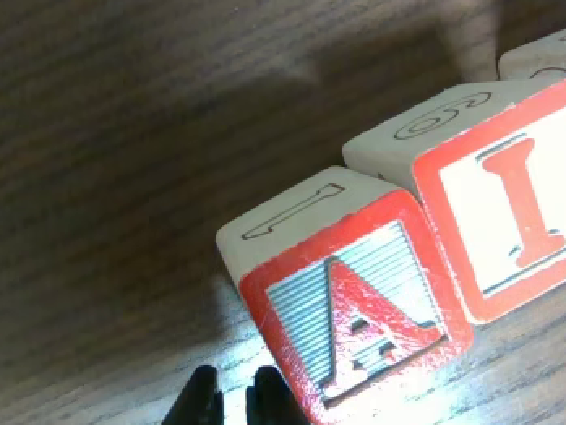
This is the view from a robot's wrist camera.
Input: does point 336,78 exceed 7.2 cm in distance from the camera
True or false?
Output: True
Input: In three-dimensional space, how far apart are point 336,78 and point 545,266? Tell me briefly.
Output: 5.0 cm or so.
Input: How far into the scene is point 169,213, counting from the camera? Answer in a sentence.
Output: I'd estimate 10.1 cm.
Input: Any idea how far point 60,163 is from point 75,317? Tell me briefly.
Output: About 3.1 cm apart.
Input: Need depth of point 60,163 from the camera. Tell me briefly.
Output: Around 9.5 cm.
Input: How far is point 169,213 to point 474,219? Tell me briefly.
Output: About 5.4 cm.
